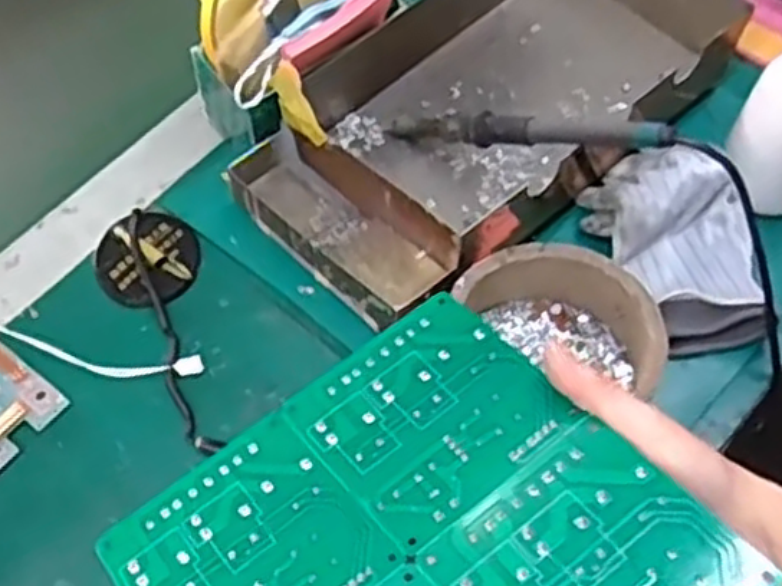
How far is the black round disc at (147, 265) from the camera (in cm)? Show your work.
Edge pixels: (93, 259), (202, 259)
Real span ≈ 7.1 cm
Span in pixels = 202 - 93 = 109 px
Focal length ≈ 910 px
Distance = focal length × real span / span in pixels = 910 × 7.1 / 109 = 59.3 cm
